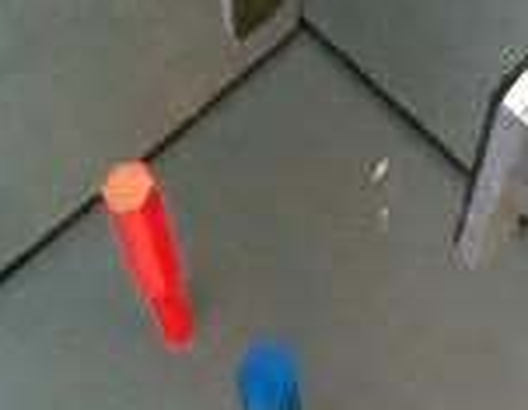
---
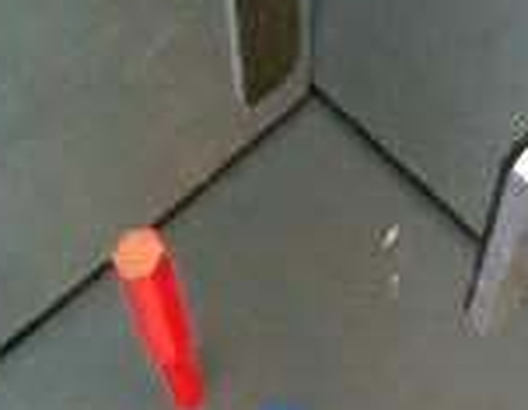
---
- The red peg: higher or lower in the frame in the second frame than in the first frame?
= lower
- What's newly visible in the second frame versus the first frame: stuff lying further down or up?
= up
